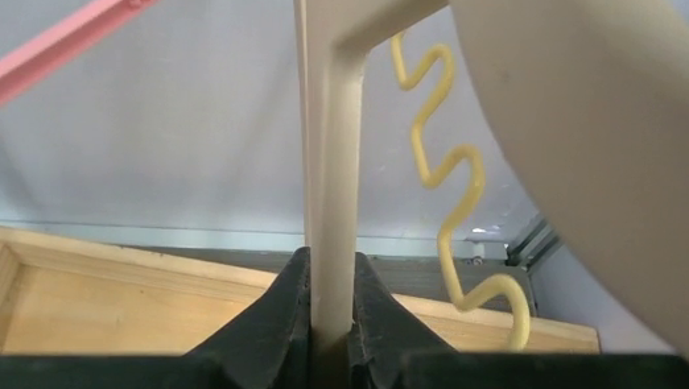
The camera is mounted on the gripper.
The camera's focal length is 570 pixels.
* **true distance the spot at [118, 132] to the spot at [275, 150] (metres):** 0.132
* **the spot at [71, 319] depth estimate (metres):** 0.518
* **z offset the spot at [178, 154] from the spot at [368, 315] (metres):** 0.406
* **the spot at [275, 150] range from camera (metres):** 0.504
